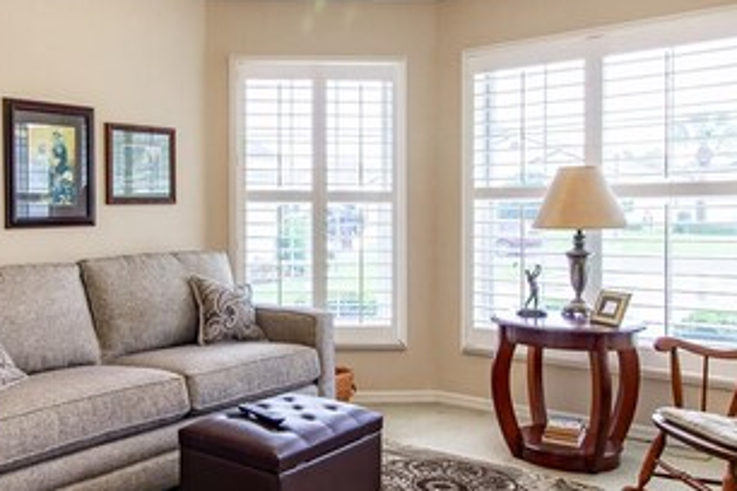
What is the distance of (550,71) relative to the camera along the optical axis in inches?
188

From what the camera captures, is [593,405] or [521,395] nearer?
[593,405]

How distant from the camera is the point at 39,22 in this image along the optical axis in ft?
12.4

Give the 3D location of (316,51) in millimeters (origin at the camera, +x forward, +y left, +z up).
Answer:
(4941, 364, 1281)

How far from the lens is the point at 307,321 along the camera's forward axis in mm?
4169

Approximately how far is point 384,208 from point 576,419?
1.75m

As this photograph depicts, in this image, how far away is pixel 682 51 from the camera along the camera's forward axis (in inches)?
173

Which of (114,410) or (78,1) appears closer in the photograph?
(114,410)

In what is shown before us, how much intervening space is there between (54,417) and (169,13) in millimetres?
2888

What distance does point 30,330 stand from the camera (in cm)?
325

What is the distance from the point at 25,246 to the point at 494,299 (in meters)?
2.90

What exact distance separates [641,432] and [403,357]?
4.76 feet

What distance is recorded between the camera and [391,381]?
5.09m

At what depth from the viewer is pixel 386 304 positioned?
5101mm

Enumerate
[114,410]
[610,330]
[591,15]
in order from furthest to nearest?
[591,15] → [610,330] → [114,410]

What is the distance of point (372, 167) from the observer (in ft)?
16.7

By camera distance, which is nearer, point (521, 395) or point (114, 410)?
point (114, 410)

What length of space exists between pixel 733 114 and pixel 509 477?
2245 mm

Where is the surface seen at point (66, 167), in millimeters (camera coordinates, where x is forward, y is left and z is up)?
(3918, 1683, 438)

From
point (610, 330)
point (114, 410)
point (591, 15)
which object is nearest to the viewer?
point (114, 410)

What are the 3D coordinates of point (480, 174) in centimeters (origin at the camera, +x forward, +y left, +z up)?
(500, -69, 46)

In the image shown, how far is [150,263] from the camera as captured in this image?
409 cm

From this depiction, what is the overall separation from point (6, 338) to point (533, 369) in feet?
9.13
